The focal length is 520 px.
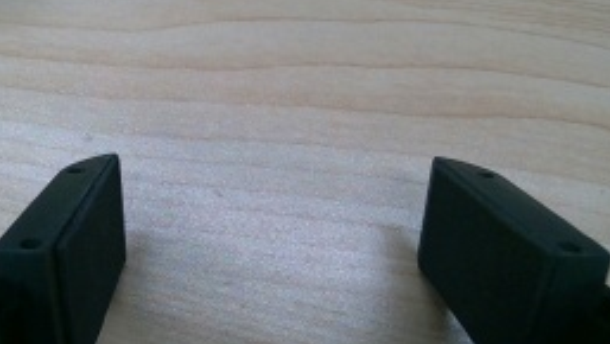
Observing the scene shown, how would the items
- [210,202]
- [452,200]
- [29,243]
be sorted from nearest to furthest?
[29,243], [452,200], [210,202]

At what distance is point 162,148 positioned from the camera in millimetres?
115

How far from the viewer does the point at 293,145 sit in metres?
0.12

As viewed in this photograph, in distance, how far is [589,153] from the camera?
5.10 inches

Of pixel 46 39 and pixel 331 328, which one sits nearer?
pixel 331 328

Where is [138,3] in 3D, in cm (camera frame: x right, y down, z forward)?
(-4.5, -4.6, 13.6)

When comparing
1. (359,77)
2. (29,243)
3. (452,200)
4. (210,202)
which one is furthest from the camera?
(359,77)

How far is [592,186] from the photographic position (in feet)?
0.41

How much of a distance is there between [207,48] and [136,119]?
2.8 centimetres

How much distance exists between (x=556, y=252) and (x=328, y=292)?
4.7 centimetres

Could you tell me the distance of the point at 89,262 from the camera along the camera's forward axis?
7.0cm

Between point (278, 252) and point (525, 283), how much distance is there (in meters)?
0.05

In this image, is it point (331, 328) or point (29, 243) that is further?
point (331, 328)

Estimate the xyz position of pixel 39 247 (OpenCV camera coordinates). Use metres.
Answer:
(-0.032, 0.009, 0.059)

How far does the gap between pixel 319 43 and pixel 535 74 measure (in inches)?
2.16

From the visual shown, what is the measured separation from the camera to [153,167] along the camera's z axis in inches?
4.41

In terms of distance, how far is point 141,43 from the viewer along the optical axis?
0.422 ft

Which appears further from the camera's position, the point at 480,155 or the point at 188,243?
the point at 480,155

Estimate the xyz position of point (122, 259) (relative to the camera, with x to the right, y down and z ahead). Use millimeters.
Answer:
(-36, 17, 97)

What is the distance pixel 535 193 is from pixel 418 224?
2.8 centimetres

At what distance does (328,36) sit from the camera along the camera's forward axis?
0.14 metres

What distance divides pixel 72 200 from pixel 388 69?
0.290 ft

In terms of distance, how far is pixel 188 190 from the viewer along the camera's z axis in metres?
0.11
